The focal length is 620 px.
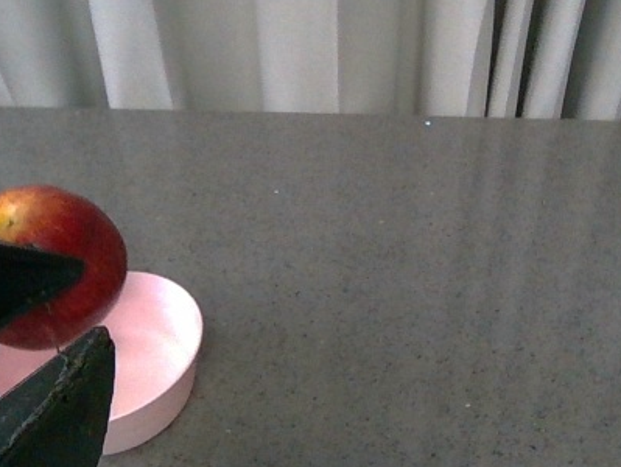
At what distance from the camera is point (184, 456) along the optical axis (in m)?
0.359

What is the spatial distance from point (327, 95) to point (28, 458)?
2.193ft

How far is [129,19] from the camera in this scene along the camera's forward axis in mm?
682

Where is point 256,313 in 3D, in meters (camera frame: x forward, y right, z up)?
(0.454, -0.039, -0.058)

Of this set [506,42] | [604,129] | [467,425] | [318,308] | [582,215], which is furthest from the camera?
[604,129]

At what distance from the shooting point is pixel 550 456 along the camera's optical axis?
35.4 cm

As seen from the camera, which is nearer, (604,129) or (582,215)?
(582,215)

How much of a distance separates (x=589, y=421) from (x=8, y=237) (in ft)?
1.105

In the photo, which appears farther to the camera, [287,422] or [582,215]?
[582,215]

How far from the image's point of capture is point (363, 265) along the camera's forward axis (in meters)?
0.498

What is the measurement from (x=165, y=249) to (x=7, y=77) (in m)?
0.390

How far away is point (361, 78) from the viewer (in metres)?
0.700

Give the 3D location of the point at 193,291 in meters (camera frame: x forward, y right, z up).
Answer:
(0.475, -0.088, -0.044)

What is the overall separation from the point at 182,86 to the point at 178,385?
1.567 feet

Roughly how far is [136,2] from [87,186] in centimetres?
21.7

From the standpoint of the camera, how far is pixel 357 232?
535 mm

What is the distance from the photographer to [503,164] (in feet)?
2.076

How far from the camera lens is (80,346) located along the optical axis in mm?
93

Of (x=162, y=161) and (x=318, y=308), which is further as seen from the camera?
(x=162, y=161)

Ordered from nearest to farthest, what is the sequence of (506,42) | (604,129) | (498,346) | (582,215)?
(498,346)
(582,215)
(506,42)
(604,129)

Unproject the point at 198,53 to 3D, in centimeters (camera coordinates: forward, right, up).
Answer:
(72.8, -13.3, 21.4)

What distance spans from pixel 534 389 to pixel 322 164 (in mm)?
324

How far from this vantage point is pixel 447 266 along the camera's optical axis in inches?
19.47
